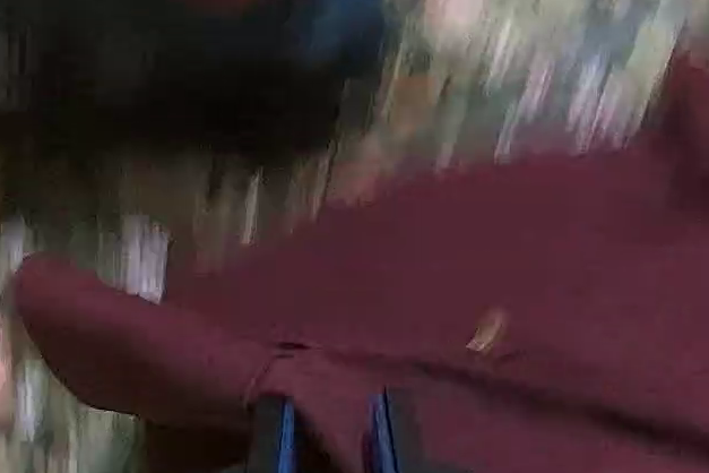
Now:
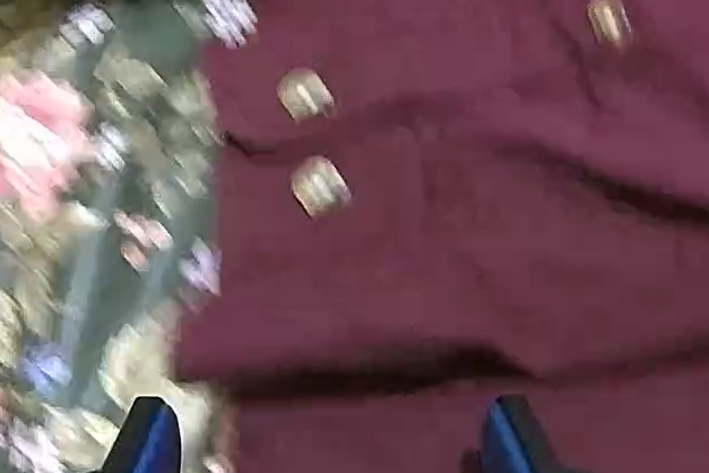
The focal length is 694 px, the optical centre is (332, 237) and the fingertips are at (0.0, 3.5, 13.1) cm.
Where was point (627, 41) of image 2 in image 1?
[505, 351]
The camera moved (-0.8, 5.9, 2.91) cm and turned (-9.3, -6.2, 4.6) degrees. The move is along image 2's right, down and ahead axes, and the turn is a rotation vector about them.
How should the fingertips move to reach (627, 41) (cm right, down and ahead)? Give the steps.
In image 1: (505, 351)
Lens distortion: too large to triangulate
Estimated depth ≈ 17.0 cm
Right of the camera ≈ 8.0 cm
Down from the camera ≈ -5.3 cm
From the fingertips = (right, down, depth) − fingertips = (8.0, -5.3, 17.0) − (0.0, 3.5, 13.1) = (8.0, -8.8, 3.9) cm
Between the fingers? no
